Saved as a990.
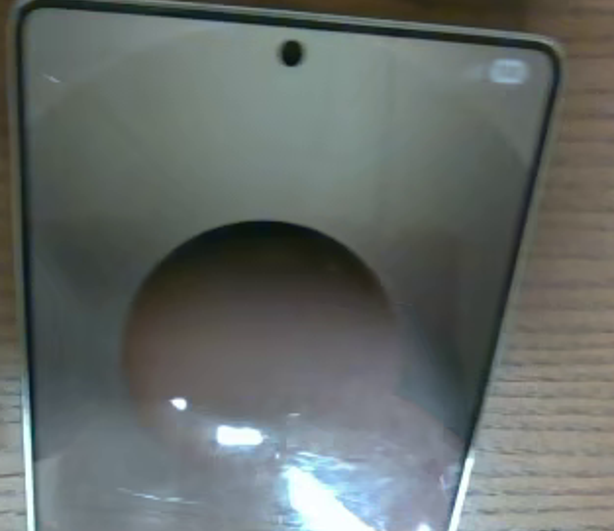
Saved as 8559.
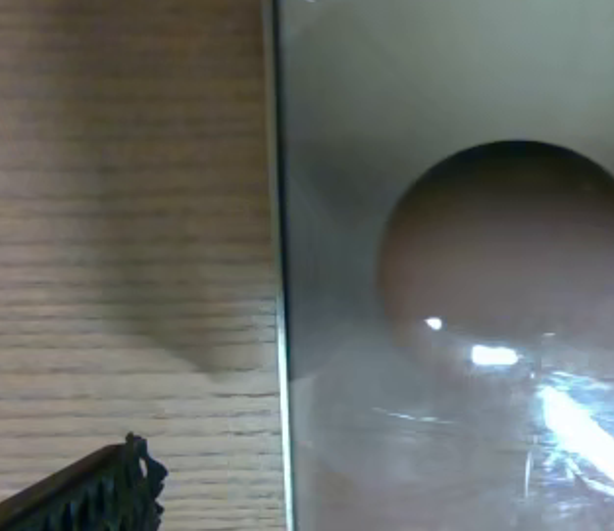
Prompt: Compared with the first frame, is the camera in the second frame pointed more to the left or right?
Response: left

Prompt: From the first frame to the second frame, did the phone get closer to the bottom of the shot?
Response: no

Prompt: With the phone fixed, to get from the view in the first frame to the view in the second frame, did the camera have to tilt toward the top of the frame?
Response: no

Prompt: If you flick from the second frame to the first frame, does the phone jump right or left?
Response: left

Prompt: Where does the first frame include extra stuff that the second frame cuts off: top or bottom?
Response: top

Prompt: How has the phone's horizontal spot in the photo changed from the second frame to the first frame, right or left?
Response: left

